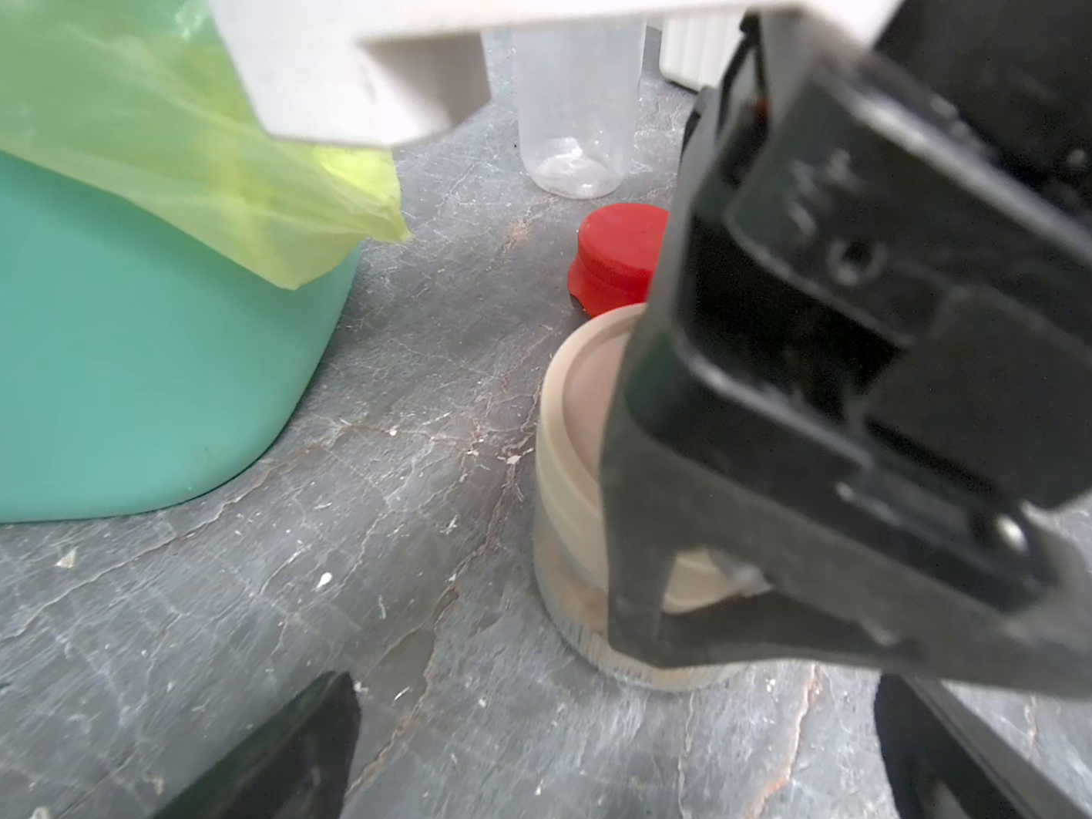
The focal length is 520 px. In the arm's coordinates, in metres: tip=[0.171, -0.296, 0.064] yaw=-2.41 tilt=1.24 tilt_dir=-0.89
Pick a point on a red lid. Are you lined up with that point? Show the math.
Red lid: at (621, 234)
Going straight down, the gripper lands at: (583, 776)
Error right in the image: about 0.009 m
Error up in the image: about 0.208 m
Image right, in the arm's axes = (cos(yaw), sin(yaw)) = (cos(-2.41), sin(-2.41)) = (-0.744, -0.668)
Image up, in the arm's axes = (-sin(yaw), cos(yaw)) = (0.668, -0.744)
Move = error right * image right + error up * image up = 0.009 * (-0.744, -0.668) + 0.208 * (0.668, -0.744) = (0.132, -0.161) m
Target = tip + move = (0.171, -0.296) + (0.132, -0.161) = (0.303, -0.457) m
Distance to move = sqrt(0.132^2 + (-0.161)^2) = 0.208 m
Lined up (within 0.02 m)? 0.208 >= 0.02, so no
